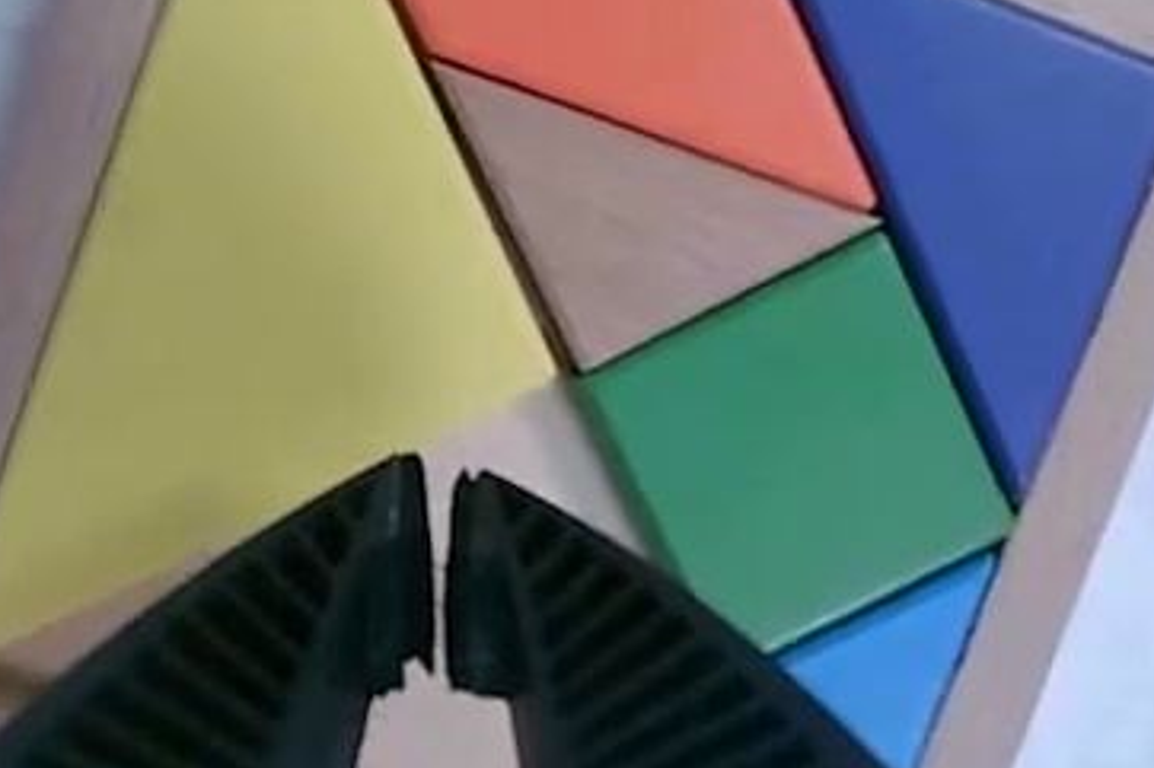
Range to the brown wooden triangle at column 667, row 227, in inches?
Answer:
Roughly 6.0 inches from the viewpoint.
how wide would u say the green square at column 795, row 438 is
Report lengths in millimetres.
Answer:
Close to 36 millimetres.
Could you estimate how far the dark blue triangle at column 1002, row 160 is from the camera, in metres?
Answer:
Close to 0.154 metres.
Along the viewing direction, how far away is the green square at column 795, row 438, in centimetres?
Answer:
Maybe 15.3 centimetres.
